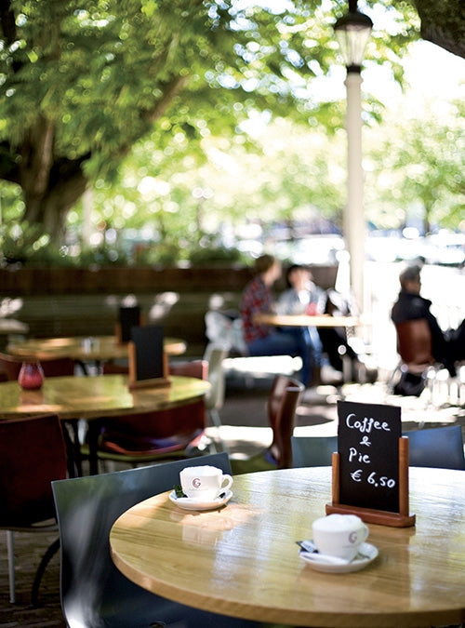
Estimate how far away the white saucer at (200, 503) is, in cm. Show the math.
Opposite edges: (168, 496), (232, 496)
True size ≈ 17.7 cm
Size in pixels = 232 - 168 = 64 px
Focal length ≈ 930 px
Distance from the camera = focal length × true size / size in pixels = 930 × 17.7 / 64 = 257.2 cm
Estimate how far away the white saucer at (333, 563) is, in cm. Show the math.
Opposite edges: (299, 555), (377, 557)
True size ≈ 17.6 cm
Size in pixels = √((377 - 299)² + (557 - 555)²) = 78 px
Distance from the camera = focal length × true size / size in pixels = 930 × 17.6 / 78 = 209.8 cm
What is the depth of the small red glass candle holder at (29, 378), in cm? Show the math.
Opposite edges: (30, 361), (30, 391)
True size ≈ 15.7 cm
Size in pixels = 391 - 361 = 30 px
Distance from the camera = focal length × true size / size in pixels = 930 × 15.7 / 30 = 486.7 cm
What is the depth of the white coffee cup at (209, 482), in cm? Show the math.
Opposite edges: (180, 482), (232, 482)
True size ≈ 14.8 cm
Size in pixels = 232 - 180 = 52 px
Distance from the camera = focal length × true size / size in pixels = 930 × 14.8 / 52 = 264.7 cm
